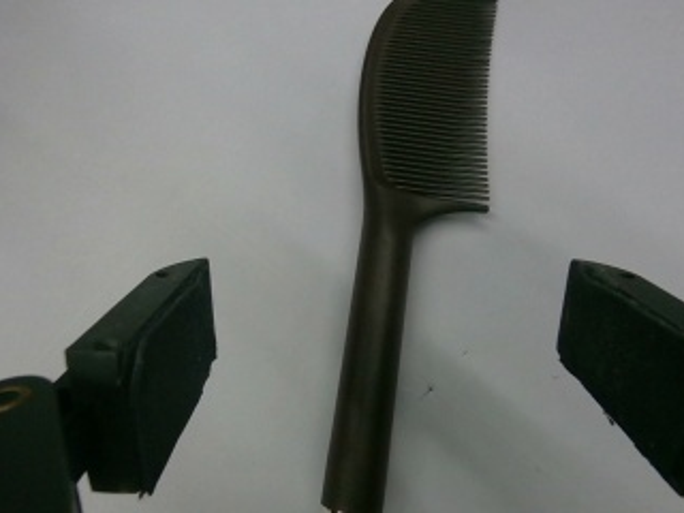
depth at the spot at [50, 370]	17 centimetres
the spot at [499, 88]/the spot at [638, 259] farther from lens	the spot at [499, 88]
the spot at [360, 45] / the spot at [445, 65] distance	4 centimetres
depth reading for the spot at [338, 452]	14 centimetres
